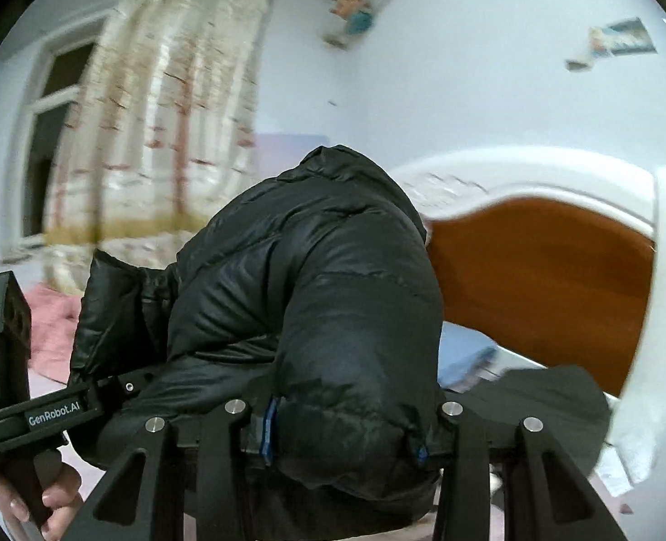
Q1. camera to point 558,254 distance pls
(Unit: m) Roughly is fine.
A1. It's 0.41 m away.

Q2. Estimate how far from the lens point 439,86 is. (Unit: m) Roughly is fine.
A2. 0.72 m, roughly.

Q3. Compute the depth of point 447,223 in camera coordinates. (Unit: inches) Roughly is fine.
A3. That's 28 in.

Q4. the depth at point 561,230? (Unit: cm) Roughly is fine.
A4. 40 cm, roughly.

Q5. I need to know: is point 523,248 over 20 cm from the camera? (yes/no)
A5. Yes.

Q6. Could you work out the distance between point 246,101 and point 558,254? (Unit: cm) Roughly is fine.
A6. About 144 cm.

